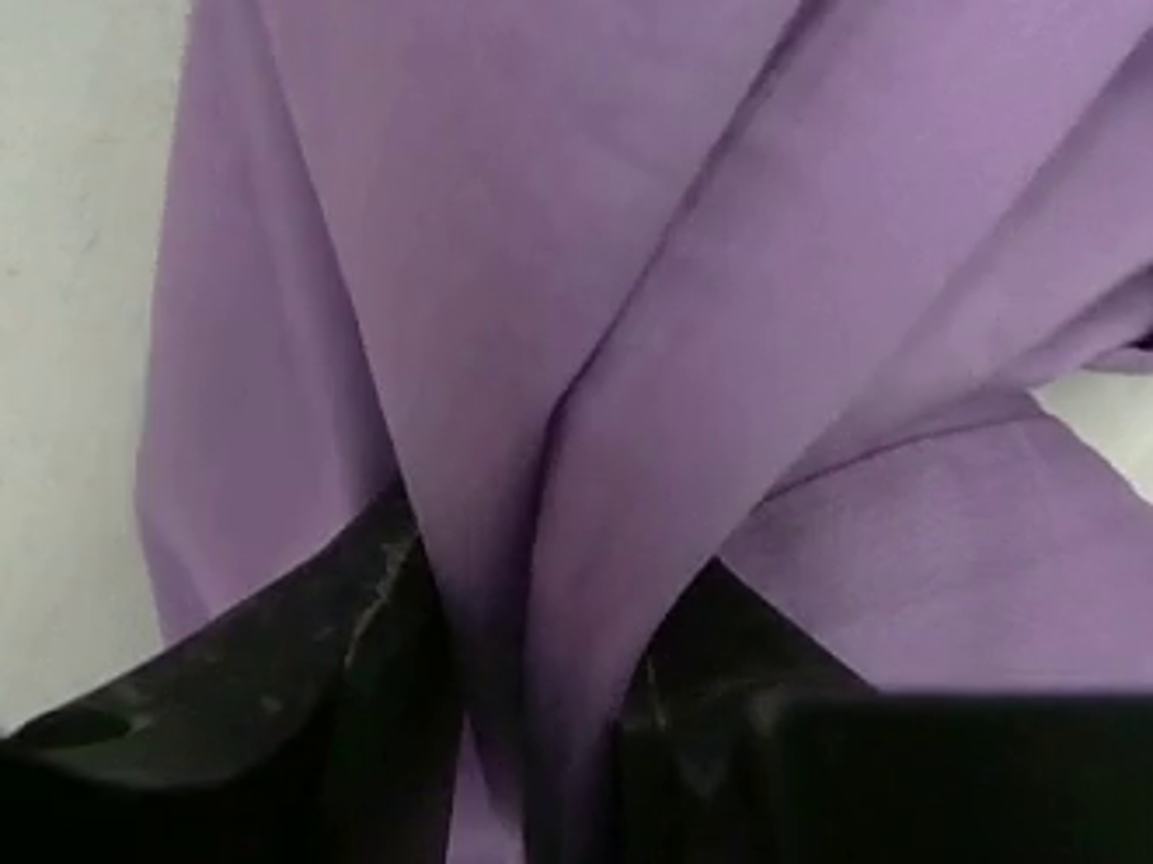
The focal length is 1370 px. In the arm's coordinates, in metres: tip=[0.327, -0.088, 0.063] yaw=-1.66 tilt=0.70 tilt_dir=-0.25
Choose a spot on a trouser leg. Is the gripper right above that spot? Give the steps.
Trouser leg: at (541, 391)
Spot straight below the gripper: (534, 487)
Error right in the image ≈ 0.000 m
Error up in the image ≈ 0.014 m
Image right, in the arm's axes = (cos(yaw), sin(yaw)) = (cos(-1.66), sin(-1.66)) = (-0.089, -0.996)
Image up, in the arm's axes = (-sin(yaw), cos(yaw)) = (0.996, -0.089)
Move = error right · image right + error up · image up = 0.000 · (-0.089, -0.996) + 0.014 · (0.996, -0.089) = (0.014, -0.001) m
Goal = tip + move = (0.327, -0.088) + (0.014, -0.001) = (0.341, -0.089) m
Length of the move = √(0.014² + (-0.001)²) = 0.014 m
Lined up (within 0.02 m)? 0.014 < 0.02, so yes
